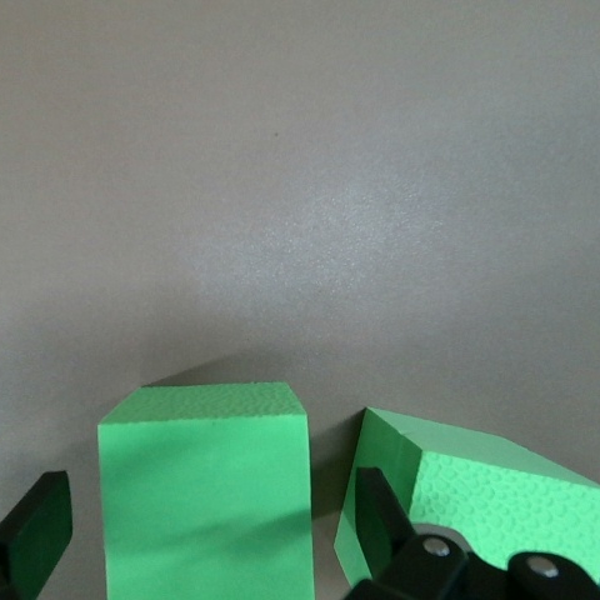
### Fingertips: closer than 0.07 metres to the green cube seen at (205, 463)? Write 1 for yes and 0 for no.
1

